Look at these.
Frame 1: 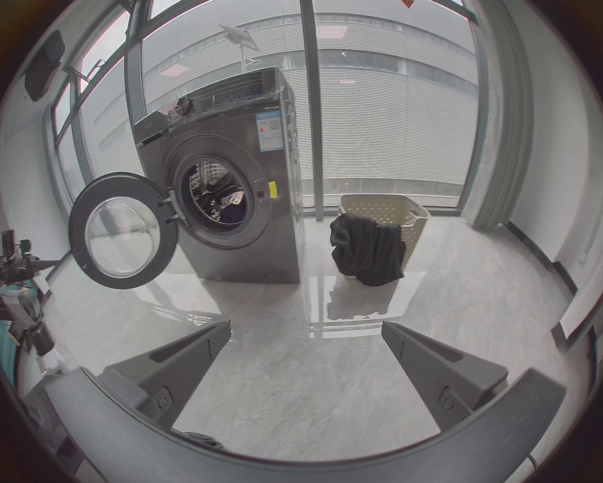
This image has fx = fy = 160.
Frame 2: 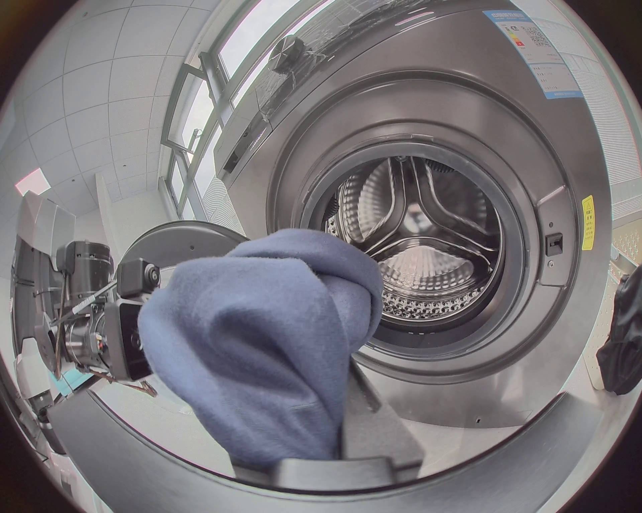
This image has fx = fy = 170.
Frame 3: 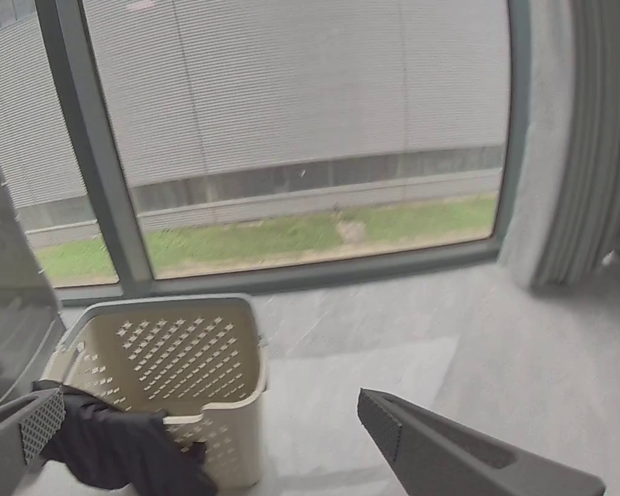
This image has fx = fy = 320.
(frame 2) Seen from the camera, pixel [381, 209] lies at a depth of 0.482m.
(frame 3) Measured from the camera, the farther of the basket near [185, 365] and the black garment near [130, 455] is the basket.
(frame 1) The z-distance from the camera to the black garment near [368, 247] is 0.588m.
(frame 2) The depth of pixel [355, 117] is 0.162m.
